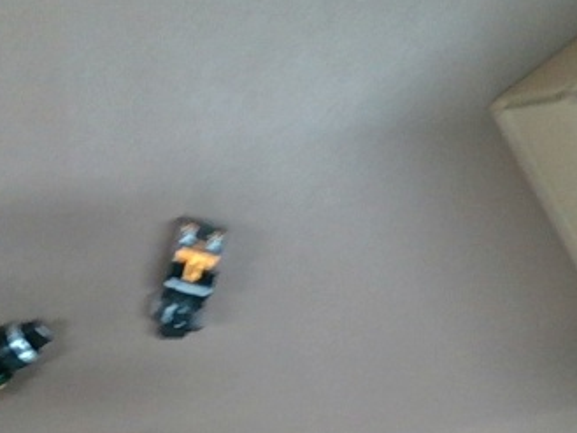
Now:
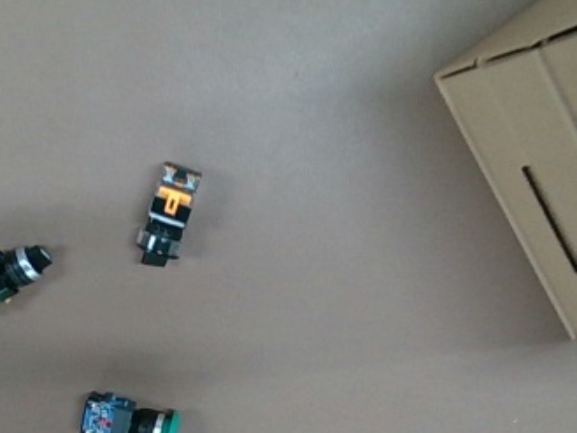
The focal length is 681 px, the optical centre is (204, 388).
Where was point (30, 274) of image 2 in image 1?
[26, 356]
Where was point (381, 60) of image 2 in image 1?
[430, 89]
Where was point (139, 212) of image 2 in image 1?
[152, 276]
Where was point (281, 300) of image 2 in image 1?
[320, 368]
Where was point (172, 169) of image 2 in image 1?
[192, 227]
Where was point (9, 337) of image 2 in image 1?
[4, 426]
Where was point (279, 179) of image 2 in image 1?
[315, 231]
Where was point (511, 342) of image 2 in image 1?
out of view
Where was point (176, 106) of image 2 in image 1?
[191, 151]
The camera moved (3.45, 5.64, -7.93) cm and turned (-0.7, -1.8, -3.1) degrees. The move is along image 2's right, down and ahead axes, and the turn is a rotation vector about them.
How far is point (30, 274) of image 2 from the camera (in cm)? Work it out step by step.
Match in image 1: (26, 356)
Lens distortion: small
Without the rotation = (26, 356) rotated by (0.7, 1.8, 3.1) degrees = (51, 339)
Shift in y = 339 - 274 = 65 px
Pixels from centre = 339 - 388 = -49 px
Depth = (focal length · move down - pixels from centre · move ahead) / shift = (681 · 5.64 - (-49) · (-7.93)) / 65 = (3840.84 - 388.57) / 65 = 3452.27 / 65 = 53.1 cm
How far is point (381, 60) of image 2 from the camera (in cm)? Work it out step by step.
Match in image 1: (430, 89)
Lens distortion: small
Without the rotation = (430, 89) rotated by (0.7, 1.8, 3.1) degrees = (472, 89)
Shift in x = 472 - 381 = 91 px
Pixels from centre = 472 - 204 = 268 px
Depth = (focal length · move right - pixels from centre · move ahead) / shift = (681 · 3.45 - 268 · (-7.93)) / 91 = (2349.45 - (-2125.24)) / 91 = 4474.69 / 91 = 49.2 cm
